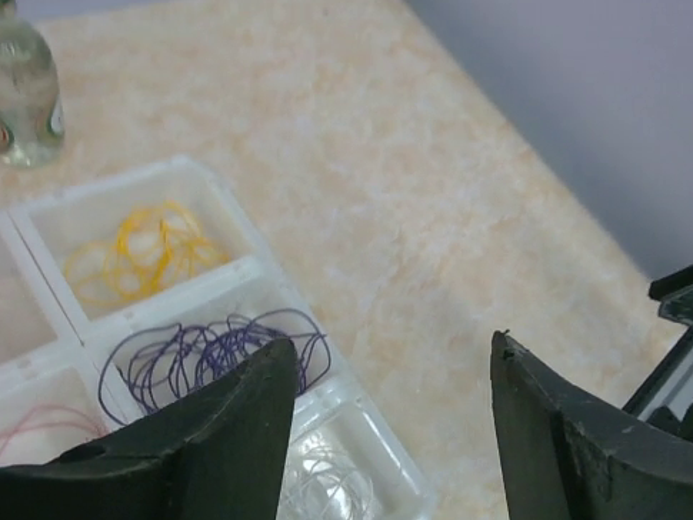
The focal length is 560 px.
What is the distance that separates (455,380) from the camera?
1.834 ft

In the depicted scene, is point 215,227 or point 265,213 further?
point 265,213

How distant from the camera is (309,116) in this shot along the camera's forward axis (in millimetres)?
672

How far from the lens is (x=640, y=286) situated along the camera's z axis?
0.715 metres

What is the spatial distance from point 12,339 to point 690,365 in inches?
28.99

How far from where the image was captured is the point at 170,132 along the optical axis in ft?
1.963

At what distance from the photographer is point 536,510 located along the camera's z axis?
94 mm

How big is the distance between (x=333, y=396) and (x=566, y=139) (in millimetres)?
585

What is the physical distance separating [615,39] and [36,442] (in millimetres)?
764

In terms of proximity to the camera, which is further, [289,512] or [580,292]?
[580,292]

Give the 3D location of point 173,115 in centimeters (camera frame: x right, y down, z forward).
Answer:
(-18.2, -15.3, 60.9)

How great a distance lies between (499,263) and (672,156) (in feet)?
0.937

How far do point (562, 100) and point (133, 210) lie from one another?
0.607 meters

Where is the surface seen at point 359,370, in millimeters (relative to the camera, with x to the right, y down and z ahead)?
(13, 106, 532)

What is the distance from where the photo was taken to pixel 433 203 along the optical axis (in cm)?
66.8

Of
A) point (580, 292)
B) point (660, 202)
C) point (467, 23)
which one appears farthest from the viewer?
point (467, 23)

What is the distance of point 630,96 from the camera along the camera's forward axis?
2.337 feet

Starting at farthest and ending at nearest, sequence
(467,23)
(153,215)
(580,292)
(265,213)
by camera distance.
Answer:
(467,23)
(580,292)
(265,213)
(153,215)

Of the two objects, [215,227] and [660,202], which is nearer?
[215,227]

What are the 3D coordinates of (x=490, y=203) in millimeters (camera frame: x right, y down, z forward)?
(184, -71, 699)

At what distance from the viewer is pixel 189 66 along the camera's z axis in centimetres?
65.0

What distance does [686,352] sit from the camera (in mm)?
681

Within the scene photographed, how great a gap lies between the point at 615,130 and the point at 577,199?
106mm
